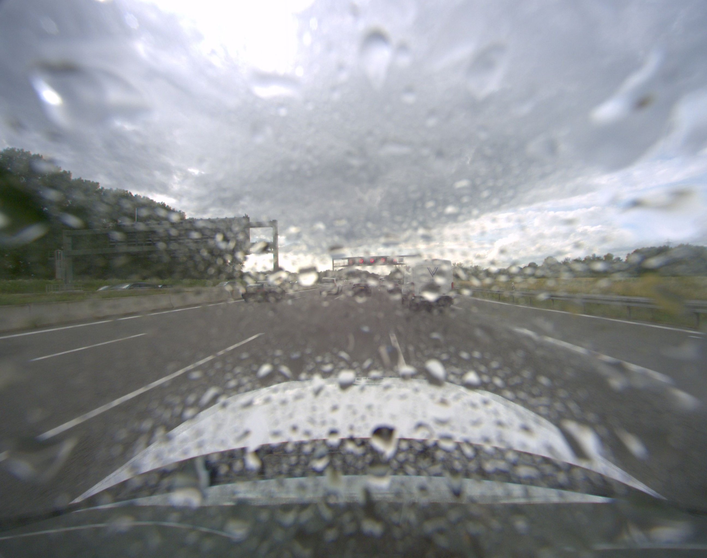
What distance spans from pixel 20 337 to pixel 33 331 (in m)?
1.54

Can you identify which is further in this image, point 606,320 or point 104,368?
point 606,320

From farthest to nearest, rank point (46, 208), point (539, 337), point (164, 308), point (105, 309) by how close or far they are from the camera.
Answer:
point (46, 208) > point (164, 308) > point (105, 309) > point (539, 337)

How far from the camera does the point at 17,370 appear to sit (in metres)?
4.87

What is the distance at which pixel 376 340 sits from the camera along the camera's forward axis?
21.9 ft

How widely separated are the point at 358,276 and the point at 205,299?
11.7m

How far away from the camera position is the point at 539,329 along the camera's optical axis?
7794 millimetres

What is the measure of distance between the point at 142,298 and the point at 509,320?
16801mm

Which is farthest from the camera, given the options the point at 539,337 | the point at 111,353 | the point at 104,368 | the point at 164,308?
the point at 164,308

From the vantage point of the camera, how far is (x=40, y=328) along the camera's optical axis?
894 cm

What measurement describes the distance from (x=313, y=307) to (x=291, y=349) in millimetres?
9143

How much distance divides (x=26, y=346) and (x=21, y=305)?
4.16 m

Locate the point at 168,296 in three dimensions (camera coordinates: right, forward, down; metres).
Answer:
(-10.81, 15.06, 1.04)

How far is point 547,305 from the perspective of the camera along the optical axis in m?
15.3

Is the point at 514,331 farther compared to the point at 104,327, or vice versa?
the point at 104,327

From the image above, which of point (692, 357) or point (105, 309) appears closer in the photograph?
point (692, 357)

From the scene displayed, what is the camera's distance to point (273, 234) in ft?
121

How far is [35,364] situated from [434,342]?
8.15 m

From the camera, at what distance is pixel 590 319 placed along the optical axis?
9.81 m

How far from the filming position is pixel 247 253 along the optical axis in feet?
125

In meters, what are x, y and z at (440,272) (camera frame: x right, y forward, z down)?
(3.58, 11.48, -0.21)

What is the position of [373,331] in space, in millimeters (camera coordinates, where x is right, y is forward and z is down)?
(457, 7907, 1587)

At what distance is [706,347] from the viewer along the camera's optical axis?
567cm
